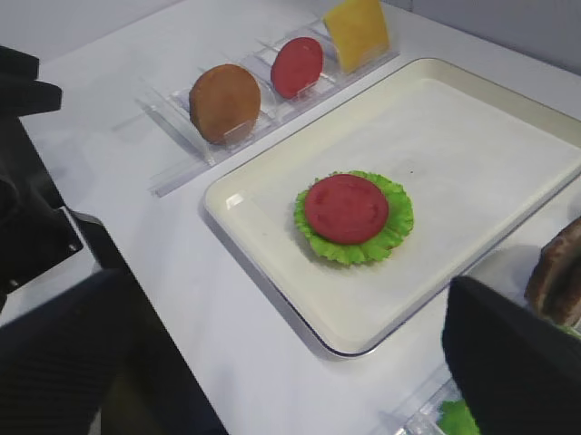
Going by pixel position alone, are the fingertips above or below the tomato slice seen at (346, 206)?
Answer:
Below.
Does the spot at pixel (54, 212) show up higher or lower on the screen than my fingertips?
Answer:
Higher.
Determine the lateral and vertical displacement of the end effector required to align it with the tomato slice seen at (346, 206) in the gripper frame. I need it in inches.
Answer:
2.1 inches right; 3.7 inches down.
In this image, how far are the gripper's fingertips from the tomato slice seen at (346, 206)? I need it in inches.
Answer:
12.4 inches.
